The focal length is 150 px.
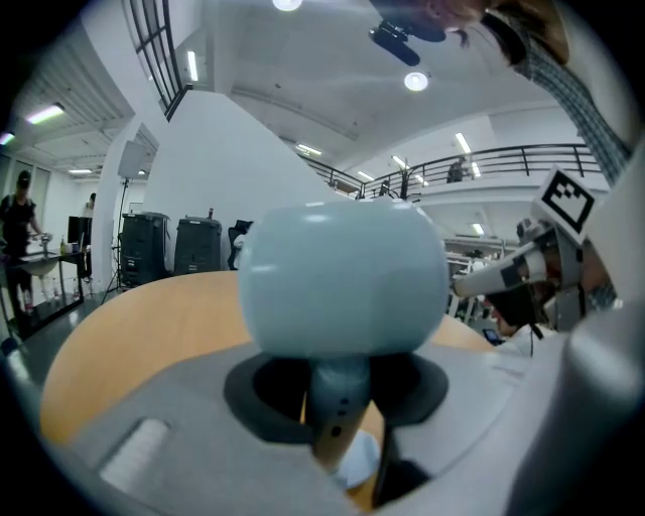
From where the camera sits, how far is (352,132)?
387.9cm

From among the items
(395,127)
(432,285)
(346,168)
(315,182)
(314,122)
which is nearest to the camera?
(432,285)

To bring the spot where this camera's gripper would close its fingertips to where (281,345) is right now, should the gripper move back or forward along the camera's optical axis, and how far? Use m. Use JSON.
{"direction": "back", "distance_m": 0.047}

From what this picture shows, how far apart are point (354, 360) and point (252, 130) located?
9.565 ft

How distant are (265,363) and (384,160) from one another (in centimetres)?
571.0

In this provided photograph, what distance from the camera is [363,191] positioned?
4.230 meters

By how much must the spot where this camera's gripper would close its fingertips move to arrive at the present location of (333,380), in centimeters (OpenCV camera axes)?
(-0.5, 1.2, -4.2)

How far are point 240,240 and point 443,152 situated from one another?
219.28 inches

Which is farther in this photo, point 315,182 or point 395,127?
point 395,127

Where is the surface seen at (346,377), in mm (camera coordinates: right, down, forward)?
(10, 63, 67)

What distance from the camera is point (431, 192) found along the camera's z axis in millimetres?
2531

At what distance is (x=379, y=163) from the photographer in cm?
455.4

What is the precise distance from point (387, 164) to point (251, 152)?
14.543 feet

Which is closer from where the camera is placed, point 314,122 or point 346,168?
point 314,122

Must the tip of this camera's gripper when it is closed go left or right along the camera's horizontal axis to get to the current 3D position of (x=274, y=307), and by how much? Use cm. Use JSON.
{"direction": "left", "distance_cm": 2.9}

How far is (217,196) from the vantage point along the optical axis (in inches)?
67.70

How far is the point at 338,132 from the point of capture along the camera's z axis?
12.804 feet

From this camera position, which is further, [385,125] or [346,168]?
[346,168]

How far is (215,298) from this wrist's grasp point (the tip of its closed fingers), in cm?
32.7

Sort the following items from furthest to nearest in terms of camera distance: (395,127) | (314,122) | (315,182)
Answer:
1. (314,122)
2. (395,127)
3. (315,182)

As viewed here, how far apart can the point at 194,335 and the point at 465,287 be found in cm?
35.6

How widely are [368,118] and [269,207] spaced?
3810 mm

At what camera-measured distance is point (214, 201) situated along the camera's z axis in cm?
170.7

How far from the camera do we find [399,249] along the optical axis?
5.7cm

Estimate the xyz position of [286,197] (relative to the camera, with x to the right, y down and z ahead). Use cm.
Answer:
(-64.3, -95.3, 224.7)

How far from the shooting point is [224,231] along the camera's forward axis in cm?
182.3

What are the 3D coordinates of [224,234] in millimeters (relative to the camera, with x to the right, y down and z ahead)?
(-1410, -318, 1825)
